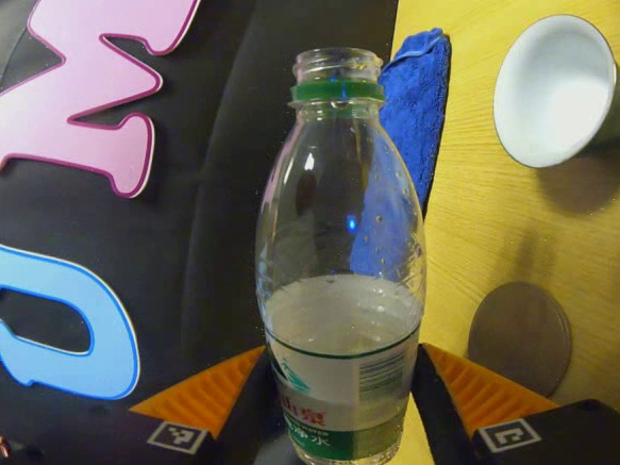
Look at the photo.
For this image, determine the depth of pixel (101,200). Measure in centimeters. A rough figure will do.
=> Its depth is about 40 centimeters.
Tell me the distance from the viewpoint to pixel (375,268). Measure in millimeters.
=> 97 millimeters.
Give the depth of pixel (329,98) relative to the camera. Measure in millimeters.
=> Depth: 89 millimeters.
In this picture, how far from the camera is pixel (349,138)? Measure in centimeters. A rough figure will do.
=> Estimated at 9 centimeters.
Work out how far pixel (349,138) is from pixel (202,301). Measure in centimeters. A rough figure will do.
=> About 45 centimeters, straight-line.
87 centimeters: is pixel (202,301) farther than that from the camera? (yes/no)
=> No
